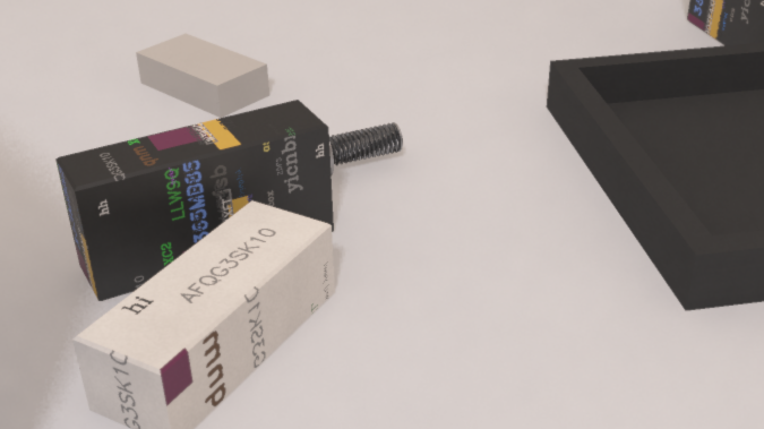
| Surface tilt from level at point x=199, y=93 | 90° |
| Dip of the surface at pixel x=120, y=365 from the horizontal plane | 89° |
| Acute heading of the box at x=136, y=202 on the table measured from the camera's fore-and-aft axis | 62° |
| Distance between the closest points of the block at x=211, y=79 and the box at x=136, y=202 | 2.7 inches |
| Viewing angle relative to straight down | 58° |
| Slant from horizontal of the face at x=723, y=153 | 0° |
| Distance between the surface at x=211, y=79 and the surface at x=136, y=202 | 4.3 inches |
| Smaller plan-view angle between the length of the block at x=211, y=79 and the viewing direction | 48° |
